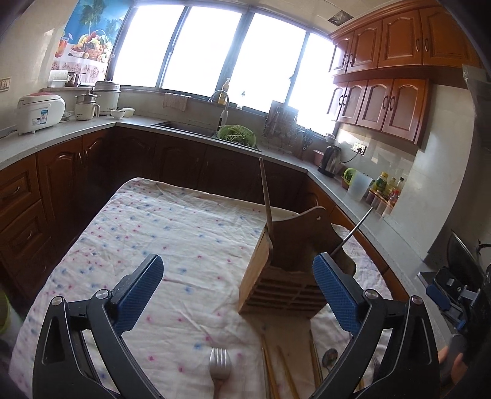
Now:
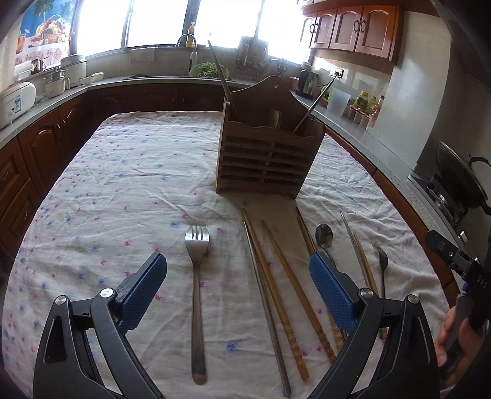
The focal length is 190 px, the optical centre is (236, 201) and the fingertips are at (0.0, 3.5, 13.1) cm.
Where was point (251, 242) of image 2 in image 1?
[266, 367]
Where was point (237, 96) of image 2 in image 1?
[277, 225]
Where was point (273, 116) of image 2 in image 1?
[309, 255]
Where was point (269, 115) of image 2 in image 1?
[305, 251]
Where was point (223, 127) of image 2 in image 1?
[263, 272]
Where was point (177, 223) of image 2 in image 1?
[200, 345]
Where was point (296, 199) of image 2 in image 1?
[311, 320]
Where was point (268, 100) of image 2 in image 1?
[307, 230]
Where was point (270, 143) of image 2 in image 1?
[301, 284]
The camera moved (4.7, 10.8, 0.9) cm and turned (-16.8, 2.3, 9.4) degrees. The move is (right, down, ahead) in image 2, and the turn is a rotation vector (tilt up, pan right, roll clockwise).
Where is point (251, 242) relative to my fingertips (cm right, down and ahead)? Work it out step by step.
Match in image 1: (266, 367)
Lens distortion: too large to triangulate
Depth by eye: about 23.6 cm
Right of the camera = (x - centre x) * depth / focal length = (251 - 236) * 23.6 / 190 = 1.9 cm
Down from the camera = (y - centre y) * depth / focal length = (242 - 201) * 23.6 / 190 = 5.1 cm
From the fingertips = (right, down, depth) - fingertips = (1.9, 5.1, 23.6) - (0.0, 3.5, 13.1) = (1.9, 1.6, 10.5) cm
Is that point where the fingertips would close? no
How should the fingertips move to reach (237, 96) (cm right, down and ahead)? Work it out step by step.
Match in image 1: (277, 225)
Lens distortion: too large to triangulate
Depth by eye: about 25.4 cm
Right of the camera: about 0.2 cm
Down from the camera: about -15.8 cm
From the fingertips = (right, down, depth) - fingertips = (0.2, -15.8, 25.4) - (0.0, 3.5, 13.1) = (0.2, -19.3, 12.3) cm
Is that point where the fingertips would close? no
